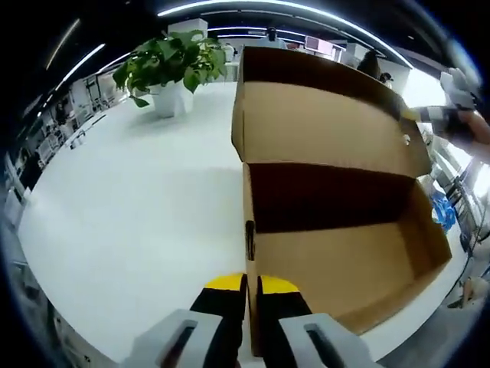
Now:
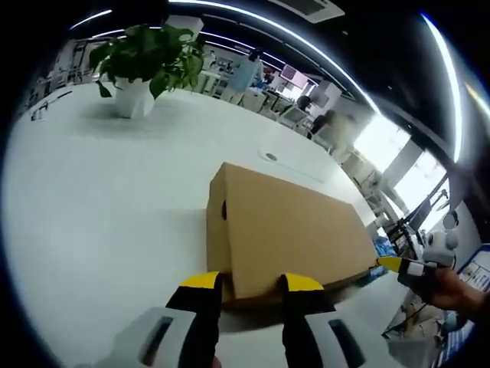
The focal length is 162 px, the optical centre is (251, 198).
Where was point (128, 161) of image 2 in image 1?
[182, 148]
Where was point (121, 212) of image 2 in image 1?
[183, 187]
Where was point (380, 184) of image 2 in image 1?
[434, 143]
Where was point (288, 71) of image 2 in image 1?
[311, 42]
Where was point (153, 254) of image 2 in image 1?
[217, 215]
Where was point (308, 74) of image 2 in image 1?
[331, 41]
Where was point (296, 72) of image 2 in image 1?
[319, 41]
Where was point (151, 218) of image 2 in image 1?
[213, 187]
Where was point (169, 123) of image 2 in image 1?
[213, 111]
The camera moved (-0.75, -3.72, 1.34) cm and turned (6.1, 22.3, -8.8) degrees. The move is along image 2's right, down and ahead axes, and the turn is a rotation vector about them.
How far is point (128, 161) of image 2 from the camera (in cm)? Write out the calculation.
Match in image 1: (182, 148)
Lens distortion: too large to triangulate
Depth ≈ 23.4 cm
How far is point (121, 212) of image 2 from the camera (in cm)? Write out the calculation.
Match in image 1: (183, 187)
Lens distortion: too large to triangulate
Depth ≈ 17.2 cm
